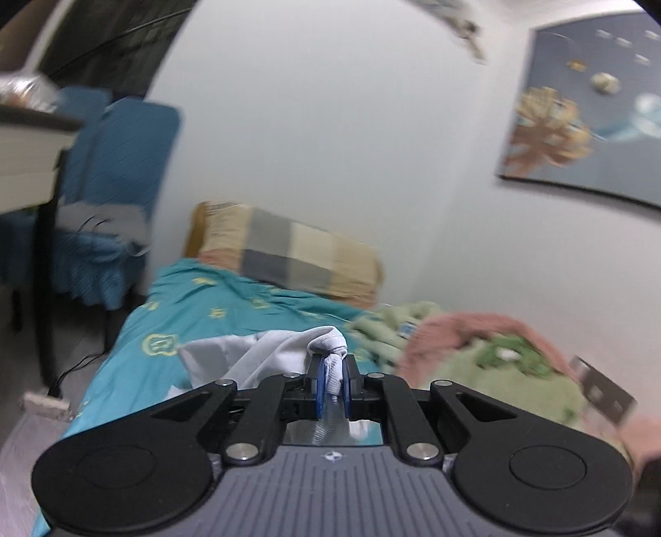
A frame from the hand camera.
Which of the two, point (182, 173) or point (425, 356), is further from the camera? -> It would be point (182, 173).
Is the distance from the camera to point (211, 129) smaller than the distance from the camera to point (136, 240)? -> No
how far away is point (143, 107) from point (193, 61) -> About 31.2 cm apart.
